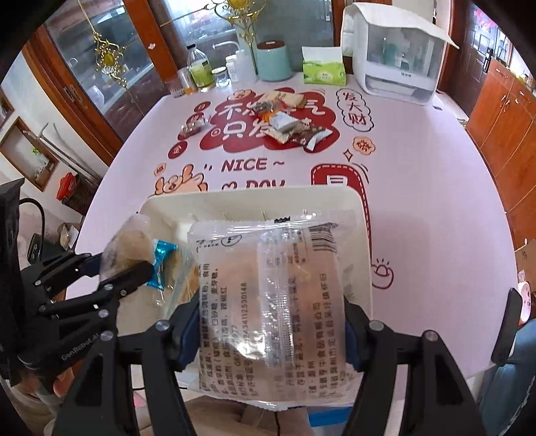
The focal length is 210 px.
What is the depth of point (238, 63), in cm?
48.6
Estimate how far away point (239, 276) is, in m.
0.096
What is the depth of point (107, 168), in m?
1.125
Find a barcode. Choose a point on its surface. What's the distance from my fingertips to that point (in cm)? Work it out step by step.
Where the fingertips would meet: pixel (270, 287), depth ~ 12.9 cm
Barcode: pixel (322, 239), depth ~ 9.9 cm
Forward = object depth - fingertip depth = 9.9 - 12.9 = -3.0 cm
Right of the fingertips ~ 2.6 cm
Down from the fingertips ~ -3.2 cm
Straight-line distance = sqrt(forward**2 + right**2 + down**2) = sqrt((-3.0)**2 + 2.6**2 + (-3.2)**2) = 5.1 cm
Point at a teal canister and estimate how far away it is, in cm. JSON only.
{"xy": [267, 62], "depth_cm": 47.3}
